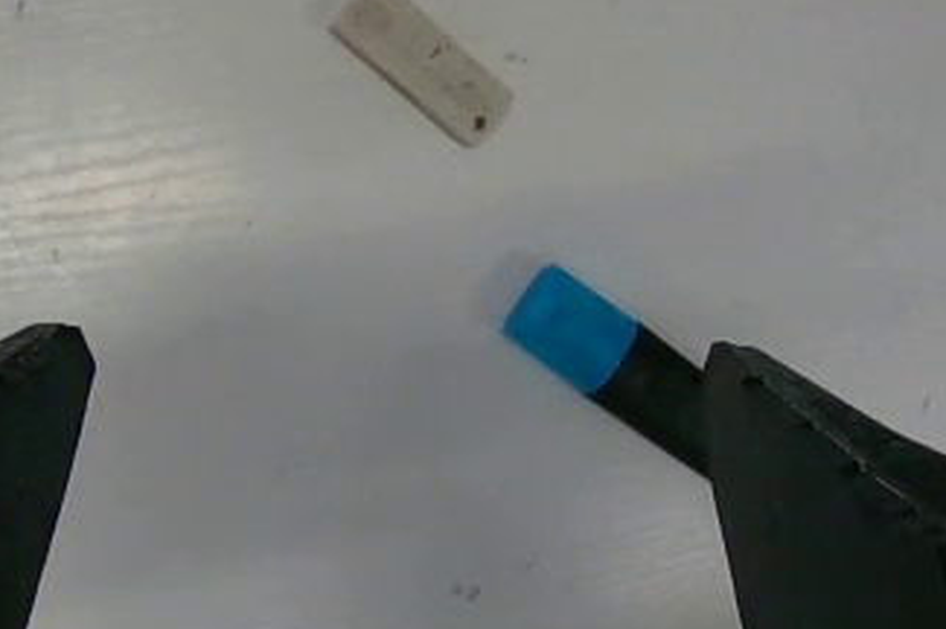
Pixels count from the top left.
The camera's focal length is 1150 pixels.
Question: Which way to the beige eraser at pixel (x=379, y=24) from the tool tip, left or right?
Answer: Left.

Question: After a 9 cm push forward along its pointing axis, is the end effector still shy of the beige eraser at pixel (x=379, y=24)? (yes/no)
Answer: Yes.

